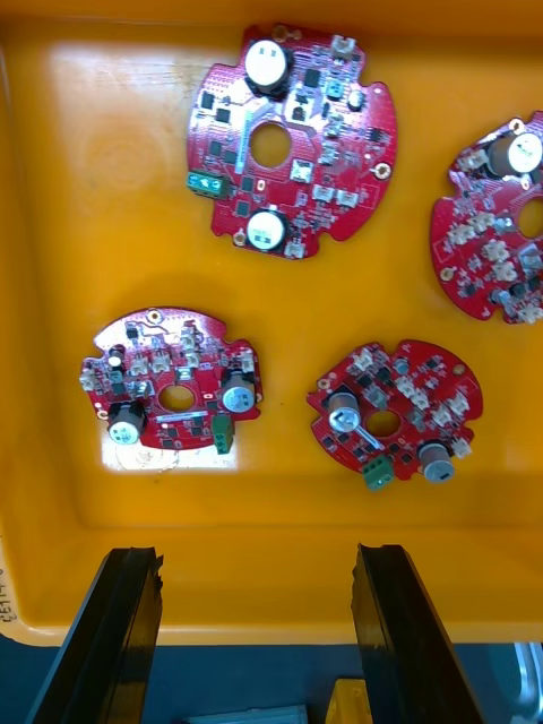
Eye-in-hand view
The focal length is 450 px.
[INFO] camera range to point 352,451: 0.259 metres.
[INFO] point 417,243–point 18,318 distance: 0.195 metres.
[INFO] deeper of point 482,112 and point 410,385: Point 410,385.
